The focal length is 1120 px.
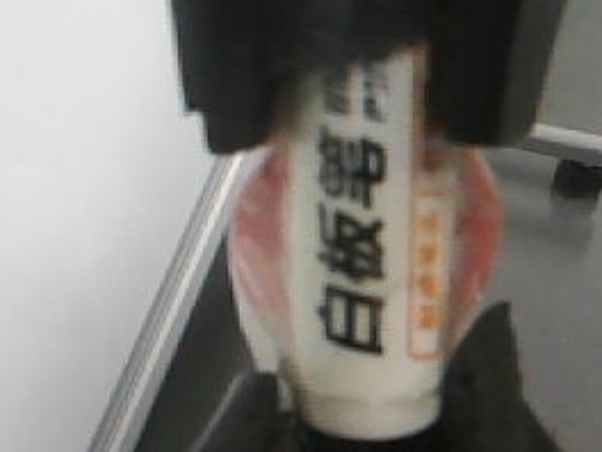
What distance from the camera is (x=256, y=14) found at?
87mm

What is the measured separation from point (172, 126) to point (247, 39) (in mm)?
354

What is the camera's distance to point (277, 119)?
3.74 inches

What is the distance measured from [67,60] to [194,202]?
0.078 m

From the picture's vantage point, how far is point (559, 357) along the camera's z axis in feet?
3.822

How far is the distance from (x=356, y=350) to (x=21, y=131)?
0.309 metres

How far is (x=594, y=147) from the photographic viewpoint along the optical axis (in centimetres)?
114.8

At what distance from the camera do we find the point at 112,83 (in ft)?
1.365

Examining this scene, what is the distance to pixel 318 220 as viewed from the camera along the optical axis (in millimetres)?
96

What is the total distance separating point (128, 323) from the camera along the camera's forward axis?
0.424m

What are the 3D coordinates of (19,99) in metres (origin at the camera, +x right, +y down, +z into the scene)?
(-0.096, -0.043, 0.389)

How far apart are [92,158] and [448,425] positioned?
1.049 feet

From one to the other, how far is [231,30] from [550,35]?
0.026 m

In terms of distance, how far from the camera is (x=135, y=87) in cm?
42.4

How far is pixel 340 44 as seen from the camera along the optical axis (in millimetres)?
88

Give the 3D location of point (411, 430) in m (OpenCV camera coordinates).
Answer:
(0.010, 0.019, 0.104)

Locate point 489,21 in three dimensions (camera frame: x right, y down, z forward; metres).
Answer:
(0.015, -0.016, 0.085)

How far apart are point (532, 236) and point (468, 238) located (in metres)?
1.168
